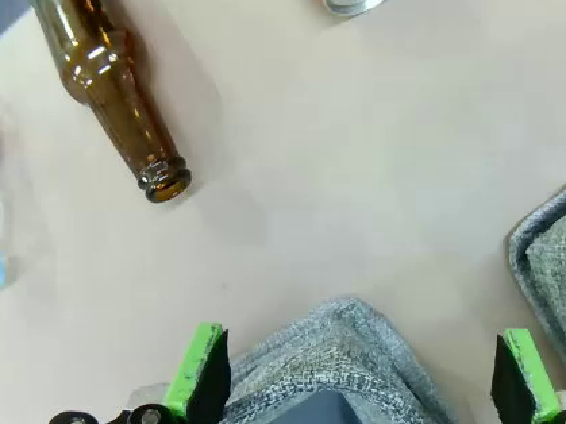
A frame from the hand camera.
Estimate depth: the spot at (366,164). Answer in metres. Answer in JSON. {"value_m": 0.248}
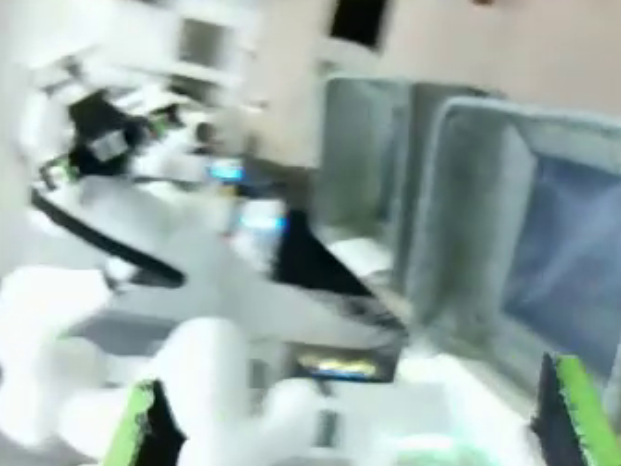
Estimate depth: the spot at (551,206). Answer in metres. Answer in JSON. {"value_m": 0.564}
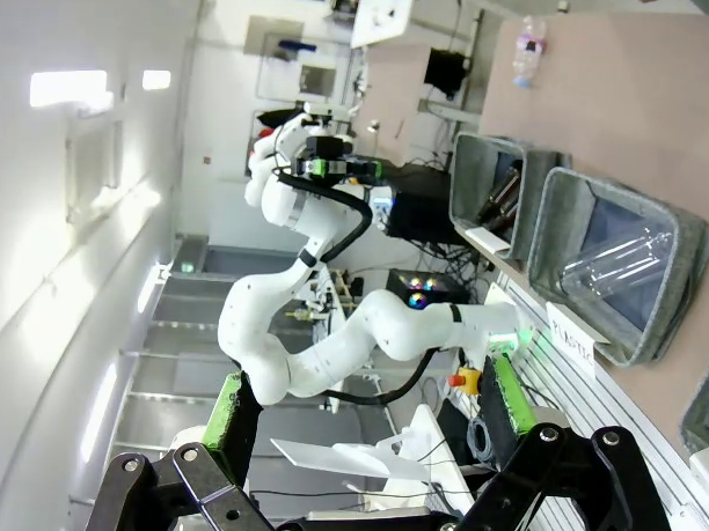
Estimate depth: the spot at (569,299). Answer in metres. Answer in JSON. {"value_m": 0.678}
